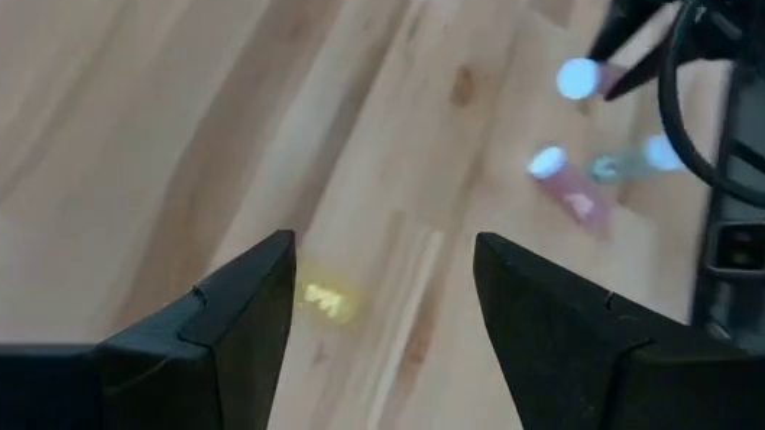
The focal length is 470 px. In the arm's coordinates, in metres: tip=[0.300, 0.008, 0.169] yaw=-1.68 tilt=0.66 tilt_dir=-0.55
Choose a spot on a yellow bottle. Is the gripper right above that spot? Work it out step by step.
Yellow bottle: pixel (327, 297)
Spot straight below the gripper: (272, 275)
Offset right in the picture ~ 0.034 m
Offset up in the picture ~ -0.012 m
Picture right, in the arm's axes = (cos(yaw), sin(yaw)) = (cos(-1.68), sin(-1.68)) = (-0.109, -0.994)
Picture up, in the arm's axes = (-sin(yaw), cos(yaw)) = (0.994, -0.109)
Move = offset right * picture right + offset up * picture up = 0.034 * (-0.109, -0.994) + (-0.012) * (0.994, -0.109) = (-0.016, -0.032) m
New position = tip + move = (0.300, 0.008) + (-0.016, -0.032) = (0.284, -0.024) m
Distance to move = sqrt((-0.016)**2 + (-0.032)**2) = 0.036 m
Lined up (within 0.02 m)? 0.036 >= 0.02, so no
